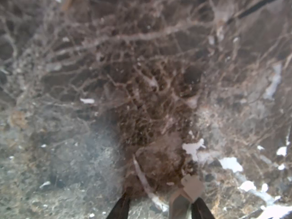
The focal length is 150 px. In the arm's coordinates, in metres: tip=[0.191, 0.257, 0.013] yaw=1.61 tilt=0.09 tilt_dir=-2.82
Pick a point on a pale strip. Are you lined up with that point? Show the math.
Pale strip: pixel (179, 211)
Spot straight below the gripper: (157, 201)
Offset right in the image ≈ 0.013 m
Offset up in the image ≈ -0.003 m
Image right, in the arm's axes = (cos(yaw), sin(yaw)) = (cos(1.61), sin(1.61)) = (-0.039, 0.999)
Image up, in the arm's axes = (-sin(yaw), cos(yaw)) = (-0.999, -0.039)
Move = offset right × image right + offset up × image up = 0.013 × (-0.039, 0.999) + (-0.003) × (-0.999, -0.039) = (0.002, 0.013) m
New position = tip + move = (0.191, 0.257) + (0.002, 0.013) = (0.193, 0.270) m
Distance to move = √(0.002² + 0.013²) = 0.013 m
Lined up (within 0.02 m)? 0.013 < 0.02, so yes
